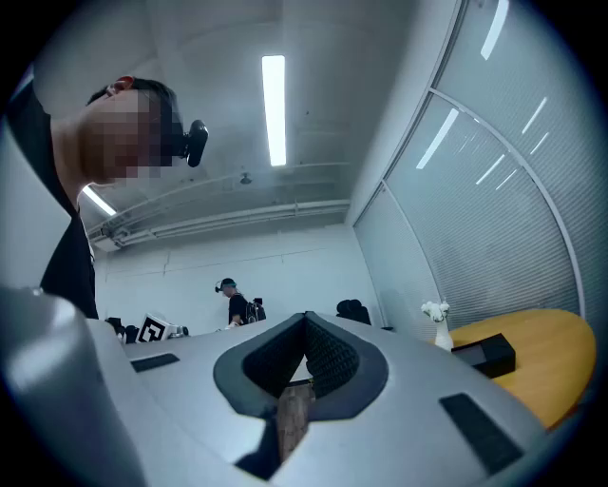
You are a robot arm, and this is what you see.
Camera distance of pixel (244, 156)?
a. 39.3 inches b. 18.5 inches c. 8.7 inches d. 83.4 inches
d
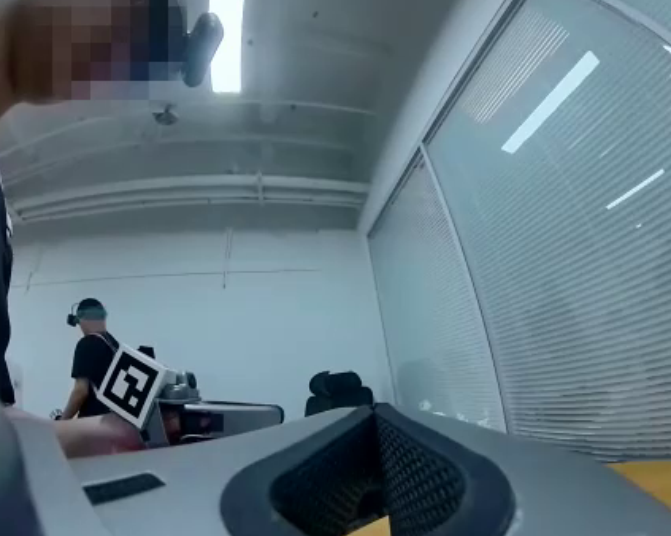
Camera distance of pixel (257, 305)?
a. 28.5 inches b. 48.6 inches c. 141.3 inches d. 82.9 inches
d
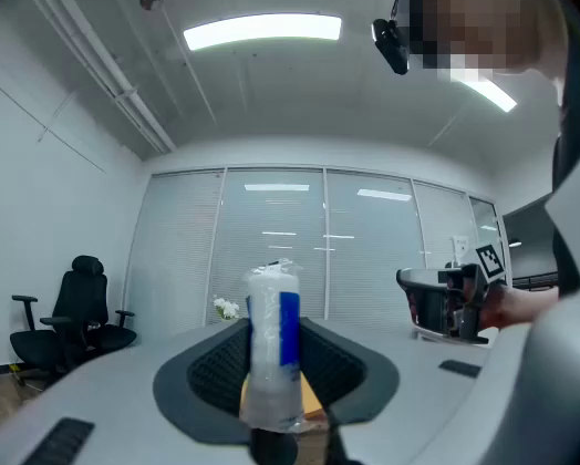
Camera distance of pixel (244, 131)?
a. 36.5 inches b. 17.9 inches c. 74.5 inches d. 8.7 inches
c
